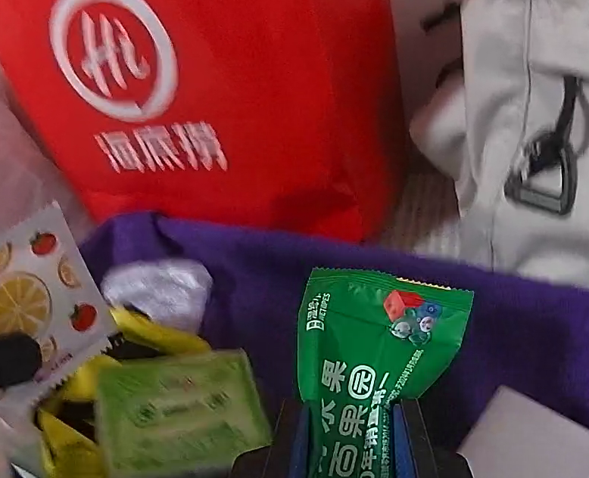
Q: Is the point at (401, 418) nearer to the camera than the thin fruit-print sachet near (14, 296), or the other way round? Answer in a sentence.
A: That's the point at (401, 418).
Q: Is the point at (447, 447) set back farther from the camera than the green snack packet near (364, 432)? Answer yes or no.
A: yes
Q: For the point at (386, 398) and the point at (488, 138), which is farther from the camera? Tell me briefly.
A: Looks like the point at (488, 138).
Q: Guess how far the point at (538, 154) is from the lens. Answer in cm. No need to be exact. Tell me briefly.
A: Roughly 19 cm from the viewpoint.
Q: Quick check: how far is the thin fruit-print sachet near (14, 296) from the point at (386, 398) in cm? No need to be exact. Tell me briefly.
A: Estimated: 14 cm.
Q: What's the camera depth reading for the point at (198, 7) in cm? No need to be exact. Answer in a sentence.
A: I'd estimate 19 cm.
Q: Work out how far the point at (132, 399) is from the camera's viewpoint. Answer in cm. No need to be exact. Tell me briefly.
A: 18 cm.
